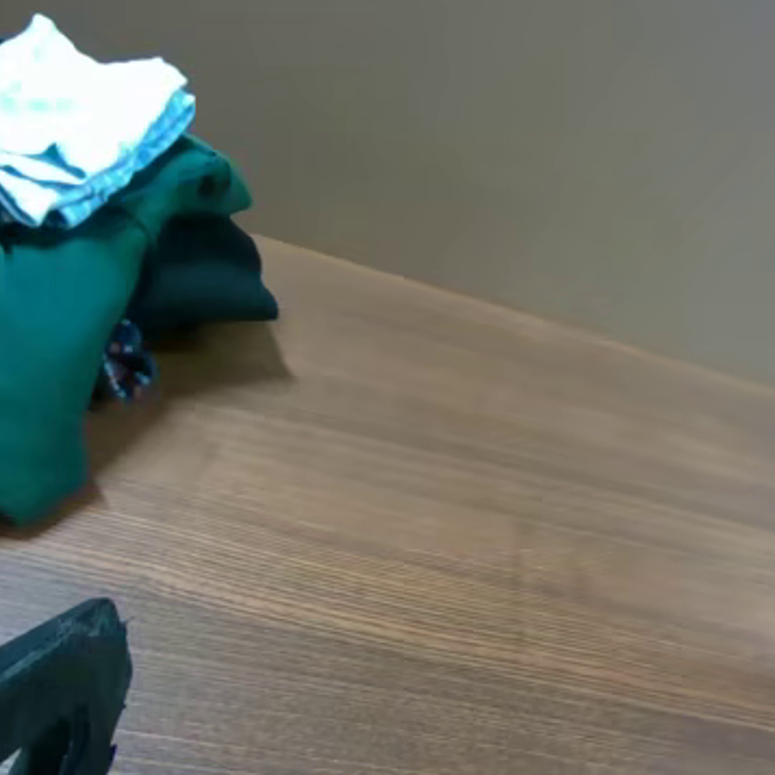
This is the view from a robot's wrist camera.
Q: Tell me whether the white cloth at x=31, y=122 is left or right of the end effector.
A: In the photo, the white cloth at x=31, y=122 is found to the left of the gripper.
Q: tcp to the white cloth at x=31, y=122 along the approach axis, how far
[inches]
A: Only counting the approach direction, the white cloth at x=31, y=122 is forward of the fingertip plane by 10.7in.
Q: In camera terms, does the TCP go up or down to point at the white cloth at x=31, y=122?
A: Aiming the end effector at the white cloth at x=31, y=122 requires, in the camera image, a move up.
